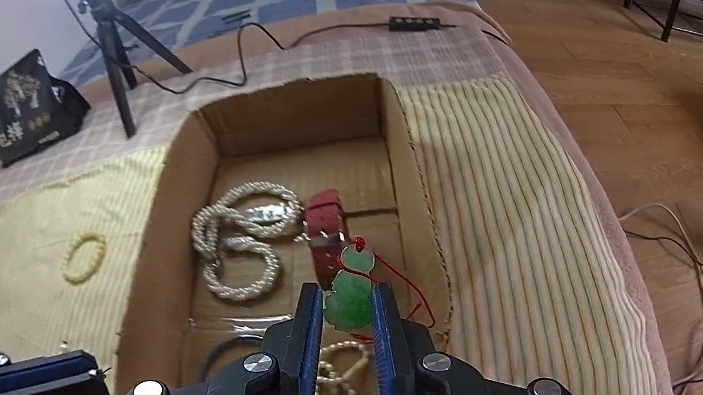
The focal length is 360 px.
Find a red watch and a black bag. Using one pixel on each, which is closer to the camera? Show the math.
Red watch: pixel (325, 232), depth: about 19.5 cm
Black bag: pixel (54, 107), depth: about 39.8 cm
Depths: 19.5 < 39.8
Answer: red watch
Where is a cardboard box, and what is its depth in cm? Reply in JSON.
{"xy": [309, 136], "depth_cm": 30.8}
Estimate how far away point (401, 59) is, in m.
0.394
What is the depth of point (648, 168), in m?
0.630
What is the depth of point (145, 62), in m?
0.523
